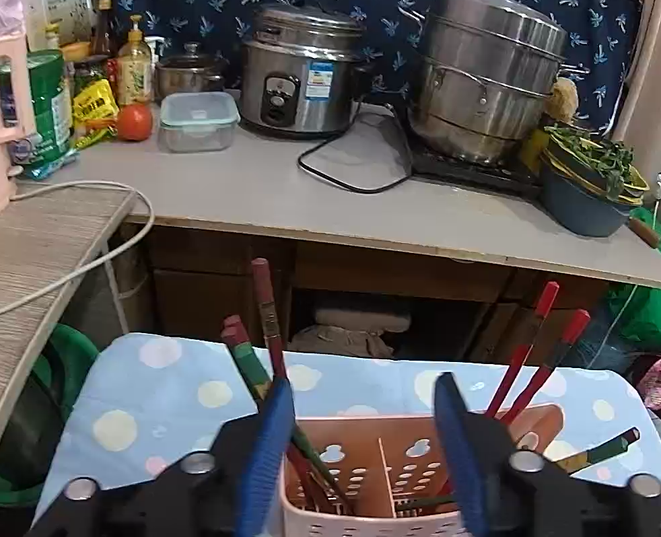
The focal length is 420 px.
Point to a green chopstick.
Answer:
(603, 451)

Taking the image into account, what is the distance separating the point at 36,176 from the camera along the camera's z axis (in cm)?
56.1

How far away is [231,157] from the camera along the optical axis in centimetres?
71.7

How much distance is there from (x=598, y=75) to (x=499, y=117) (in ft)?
1.578

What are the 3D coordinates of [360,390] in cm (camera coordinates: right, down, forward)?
(3.0, 12.5, 41.2)

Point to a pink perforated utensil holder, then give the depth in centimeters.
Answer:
(374, 502), 25.4 centimeters

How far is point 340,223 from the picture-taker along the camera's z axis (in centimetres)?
59.3

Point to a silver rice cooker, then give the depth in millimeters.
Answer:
[303,71], 707 millimeters

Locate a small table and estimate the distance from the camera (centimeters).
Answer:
(159, 411), 36.0 centimeters

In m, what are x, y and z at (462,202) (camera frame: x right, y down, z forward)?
(0.235, -0.119, 0.711)

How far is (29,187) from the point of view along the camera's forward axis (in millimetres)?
515

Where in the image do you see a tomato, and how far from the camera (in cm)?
(135,122), 70.2 cm

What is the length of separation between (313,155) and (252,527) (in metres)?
0.739

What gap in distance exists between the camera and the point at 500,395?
227mm

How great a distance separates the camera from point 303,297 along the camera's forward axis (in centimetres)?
109.5

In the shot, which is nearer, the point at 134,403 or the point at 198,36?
the point at 134,403

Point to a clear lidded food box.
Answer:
(197, 122)

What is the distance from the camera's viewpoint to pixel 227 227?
1.839 ft

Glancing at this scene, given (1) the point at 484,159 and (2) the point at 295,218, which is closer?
(2) the point at 295,218

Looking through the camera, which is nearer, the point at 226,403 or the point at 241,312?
the point at 226,403

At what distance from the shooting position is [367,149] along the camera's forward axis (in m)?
0.829

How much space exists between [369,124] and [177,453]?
2.788 ft

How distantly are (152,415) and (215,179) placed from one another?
40.6cm
